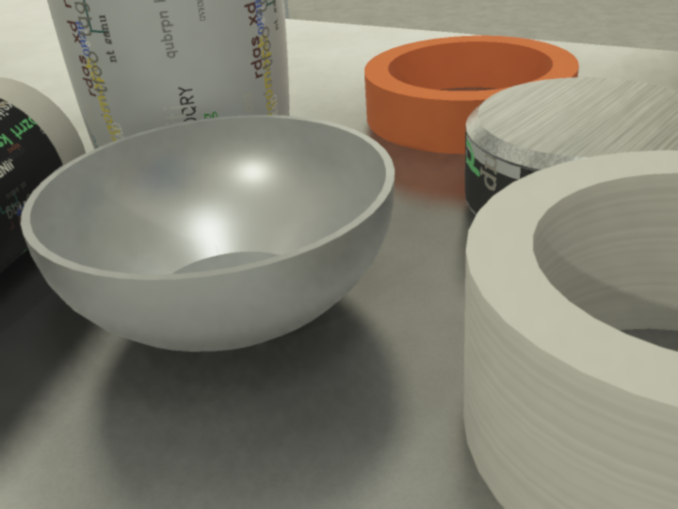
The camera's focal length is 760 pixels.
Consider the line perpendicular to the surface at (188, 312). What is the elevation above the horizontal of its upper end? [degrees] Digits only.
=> 10
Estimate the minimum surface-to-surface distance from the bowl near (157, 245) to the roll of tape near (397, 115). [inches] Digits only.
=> 3.2
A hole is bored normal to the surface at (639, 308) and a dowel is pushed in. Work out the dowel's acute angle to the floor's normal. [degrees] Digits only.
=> 90
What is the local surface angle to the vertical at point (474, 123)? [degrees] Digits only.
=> 46
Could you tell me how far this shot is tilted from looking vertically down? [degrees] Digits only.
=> 59
